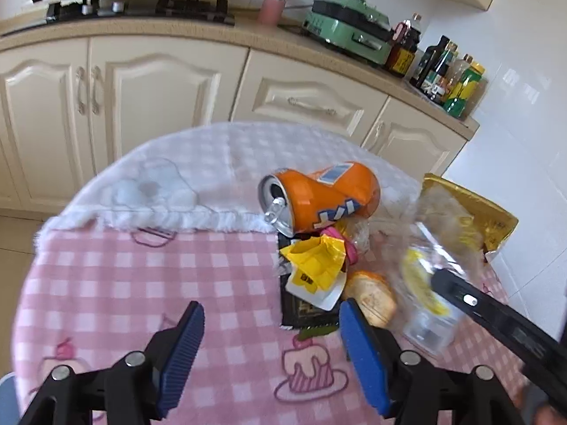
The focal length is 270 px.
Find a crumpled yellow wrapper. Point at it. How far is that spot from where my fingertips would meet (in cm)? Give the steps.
Where the fingertips would meet: at (270, 307), depth: about 13.1 cm
Crumpled yellow wrapper: at (315, 266), depth: about 17.8 cm
Forward = object depth - fingertip depth = 17.8 - 13.1 = 4.7 cm
Right of the fingertips: about 3.0 cm
Down from the fingertips: about -1.5 cm
Straight-line distance = sqrt(forward^2 + right^2 + down^2) = sqrt(4.7^2 + 3.0^2 + (-1.5)^2) = 5.8 cm
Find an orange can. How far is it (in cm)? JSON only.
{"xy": [326, 202], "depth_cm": 19.4}
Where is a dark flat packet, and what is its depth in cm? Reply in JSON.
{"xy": [304, 310], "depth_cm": 18.1}
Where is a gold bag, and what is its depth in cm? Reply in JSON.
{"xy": [476, 215], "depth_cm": 25.1}
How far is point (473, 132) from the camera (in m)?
0.739
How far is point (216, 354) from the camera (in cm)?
15.5
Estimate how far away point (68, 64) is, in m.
0.441
